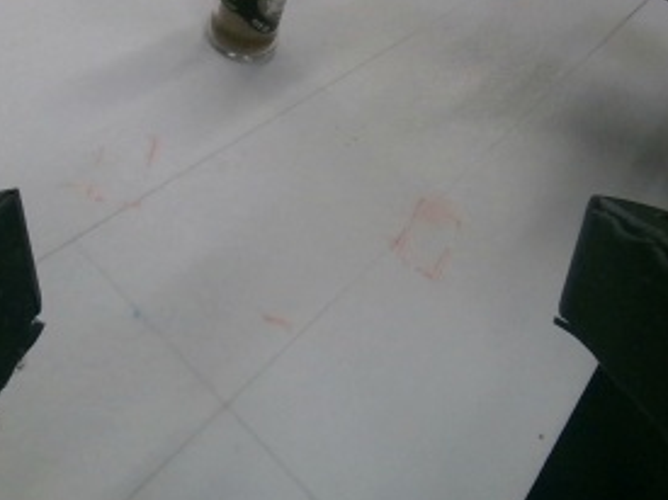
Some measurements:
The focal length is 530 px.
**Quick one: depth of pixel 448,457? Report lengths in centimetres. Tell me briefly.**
In this image, the depth of pixel 448,457 is roughly 21.5 cm.

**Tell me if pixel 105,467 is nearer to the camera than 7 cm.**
Nope

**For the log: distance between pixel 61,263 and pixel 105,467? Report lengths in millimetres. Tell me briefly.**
Measured in 3D, the distance from pixel 61,263 to pixel 105,467 is 81 mm.

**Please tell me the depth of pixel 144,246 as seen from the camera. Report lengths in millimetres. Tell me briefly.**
In camera coordinates, pixel 144,246 has a depth of 215 mm.

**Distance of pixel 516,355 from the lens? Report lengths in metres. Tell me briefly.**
The z-distance from the camera to pixel 516,355 is 0.255 m.

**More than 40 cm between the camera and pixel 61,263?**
Nope

